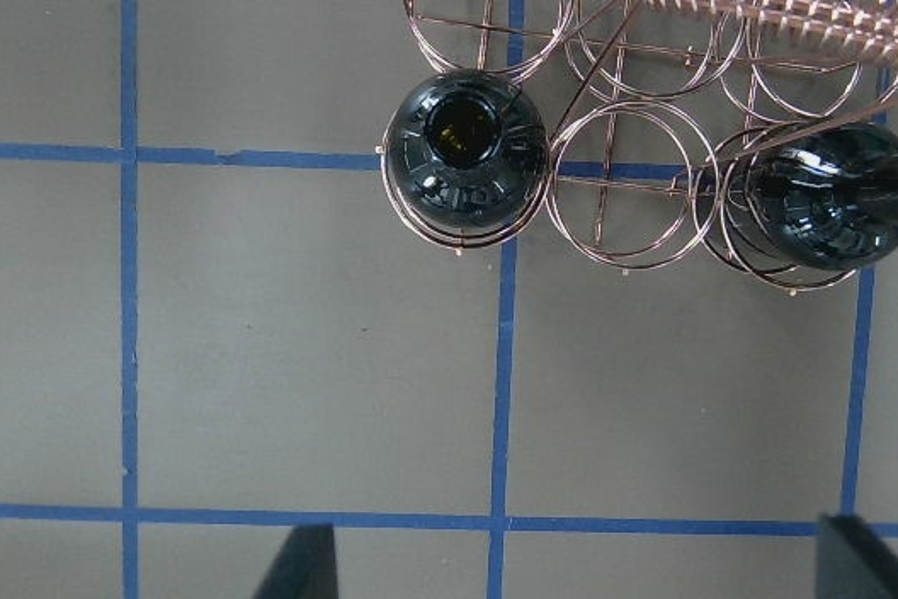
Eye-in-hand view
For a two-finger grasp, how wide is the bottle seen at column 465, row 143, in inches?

Roughly 2.8 in.

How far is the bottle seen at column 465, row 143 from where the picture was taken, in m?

Roughly 0.254 m.

